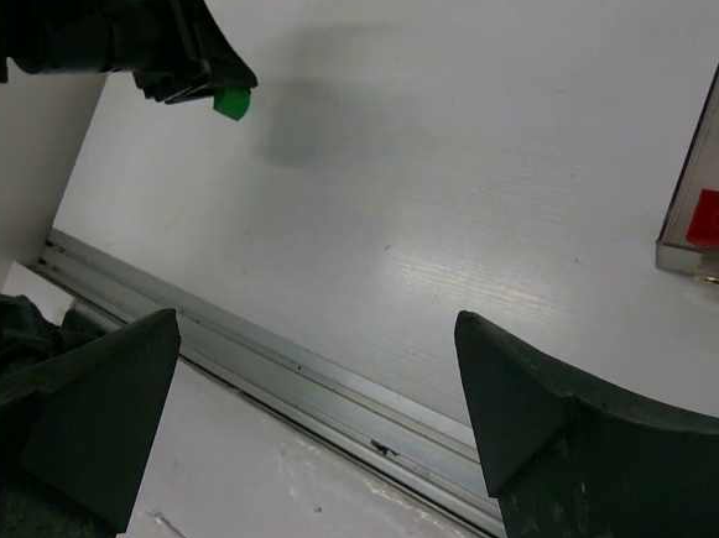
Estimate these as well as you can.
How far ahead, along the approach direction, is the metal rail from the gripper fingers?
About 11.9 cm
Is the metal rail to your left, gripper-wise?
Yes
